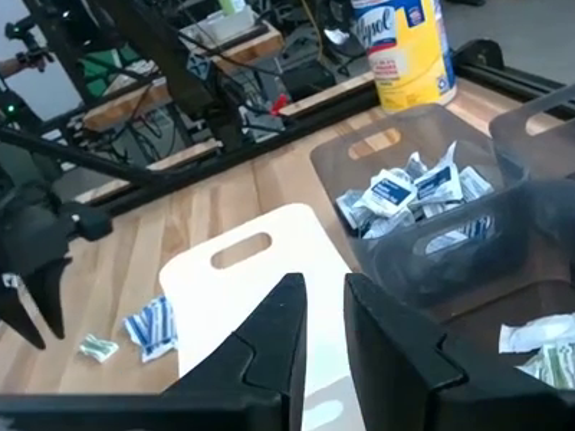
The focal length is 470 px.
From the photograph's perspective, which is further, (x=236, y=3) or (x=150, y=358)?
(x=236, y=3)

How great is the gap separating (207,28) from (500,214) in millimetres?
1947

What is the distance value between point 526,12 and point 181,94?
3828 mm

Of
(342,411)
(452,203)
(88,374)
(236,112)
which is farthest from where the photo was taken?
(236,112)

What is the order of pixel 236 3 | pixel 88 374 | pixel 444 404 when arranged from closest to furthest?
pixel 444 404 → pixel 88 374 → pixel 236 3

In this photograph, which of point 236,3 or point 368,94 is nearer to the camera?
point 368,94

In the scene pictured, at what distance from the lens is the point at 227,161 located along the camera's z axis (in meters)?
0.75

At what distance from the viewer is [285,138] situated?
0.75 meters

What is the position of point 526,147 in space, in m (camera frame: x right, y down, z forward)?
(0.209, -0.060, 0.407)

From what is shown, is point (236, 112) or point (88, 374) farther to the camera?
point (236, 112)

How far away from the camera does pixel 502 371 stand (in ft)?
0.21

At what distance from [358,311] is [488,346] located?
258 millimetres

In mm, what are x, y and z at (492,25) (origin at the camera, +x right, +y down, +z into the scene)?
(1613, -1500, 3667)

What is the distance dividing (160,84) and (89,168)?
114.3cm

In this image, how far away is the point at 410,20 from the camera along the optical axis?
58.6 cm

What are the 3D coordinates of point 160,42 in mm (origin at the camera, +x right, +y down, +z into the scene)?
(-167, -228, 615)

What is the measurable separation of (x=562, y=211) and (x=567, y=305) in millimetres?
65

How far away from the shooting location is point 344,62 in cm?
352.9

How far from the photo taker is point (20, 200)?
37.3cm

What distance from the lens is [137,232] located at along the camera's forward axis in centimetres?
68.6

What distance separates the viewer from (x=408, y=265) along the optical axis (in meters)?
0.32

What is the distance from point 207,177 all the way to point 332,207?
0.29 meters

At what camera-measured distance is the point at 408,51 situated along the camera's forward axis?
1.986ft
